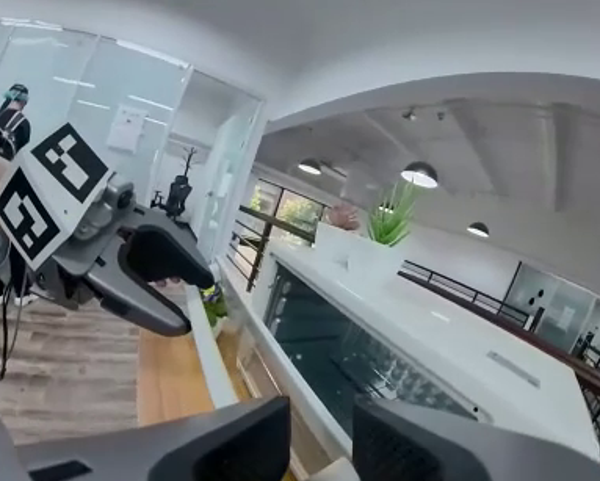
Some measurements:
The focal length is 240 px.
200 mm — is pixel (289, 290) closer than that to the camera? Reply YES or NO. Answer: NO
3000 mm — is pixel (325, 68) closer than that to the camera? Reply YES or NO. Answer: YES
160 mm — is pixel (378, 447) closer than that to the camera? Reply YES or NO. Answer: YES
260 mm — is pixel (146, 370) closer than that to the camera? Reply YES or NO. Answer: NO
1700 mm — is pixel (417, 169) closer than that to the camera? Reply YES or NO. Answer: NO
